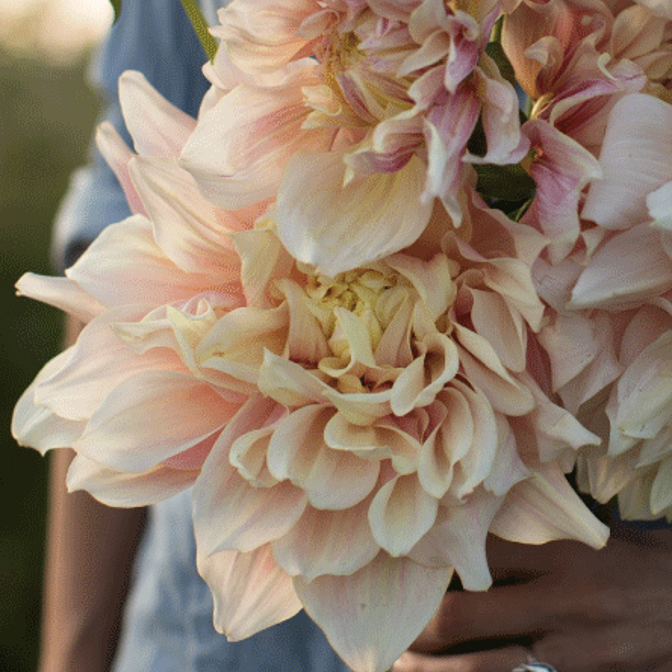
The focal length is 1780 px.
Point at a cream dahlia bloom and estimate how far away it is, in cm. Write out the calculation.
Location: (309, 401)
Edges: (23, 279), (600, 542)
Size in pixels = sqrt((600 - 23)^2 + (542 - 279)^2) = 634 px
Real size: about 18.7 cm
Distance from the camera = focal length * real size / size in pixels = 1780 * 18.7 / 634 = 52.5 cm
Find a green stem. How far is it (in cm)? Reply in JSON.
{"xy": [186, 0], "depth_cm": 57.7}
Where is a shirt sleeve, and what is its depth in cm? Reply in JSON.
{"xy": [155, 5], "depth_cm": 89.3}
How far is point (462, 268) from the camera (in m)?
0.526
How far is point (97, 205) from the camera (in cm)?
87.2
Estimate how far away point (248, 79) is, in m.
0.517
